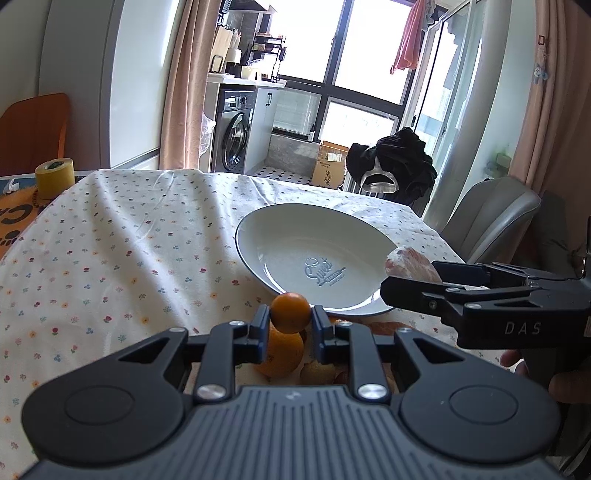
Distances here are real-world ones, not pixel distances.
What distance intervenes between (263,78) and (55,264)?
2.504m

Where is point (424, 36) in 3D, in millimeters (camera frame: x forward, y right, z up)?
(1557, 1084, 1727)

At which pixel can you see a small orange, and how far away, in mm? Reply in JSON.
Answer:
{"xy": [290, 312], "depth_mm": 144}

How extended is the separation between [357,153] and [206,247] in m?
1.084

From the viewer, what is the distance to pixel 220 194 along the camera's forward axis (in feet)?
1.407

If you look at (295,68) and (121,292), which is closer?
(121,292)

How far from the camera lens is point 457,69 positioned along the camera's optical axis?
1161 millimetres

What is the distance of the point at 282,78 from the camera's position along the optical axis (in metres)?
2.461

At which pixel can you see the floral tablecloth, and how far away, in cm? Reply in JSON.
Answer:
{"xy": [110, 251], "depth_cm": 26.7}

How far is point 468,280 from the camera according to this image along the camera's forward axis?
8.02 inches

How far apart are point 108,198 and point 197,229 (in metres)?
0.165

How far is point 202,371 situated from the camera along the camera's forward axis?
6.7 centimetres

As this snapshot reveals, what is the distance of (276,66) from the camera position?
2.309 meters

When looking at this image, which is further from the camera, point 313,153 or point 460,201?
point 313,153

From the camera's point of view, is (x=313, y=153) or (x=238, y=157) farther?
(x=313, y=153)

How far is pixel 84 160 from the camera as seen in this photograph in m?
0.770

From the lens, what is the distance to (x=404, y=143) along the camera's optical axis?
3.883ft

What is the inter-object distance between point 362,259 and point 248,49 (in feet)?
9.234

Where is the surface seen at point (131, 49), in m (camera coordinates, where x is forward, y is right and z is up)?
(0.640, -0.554, 0.681)
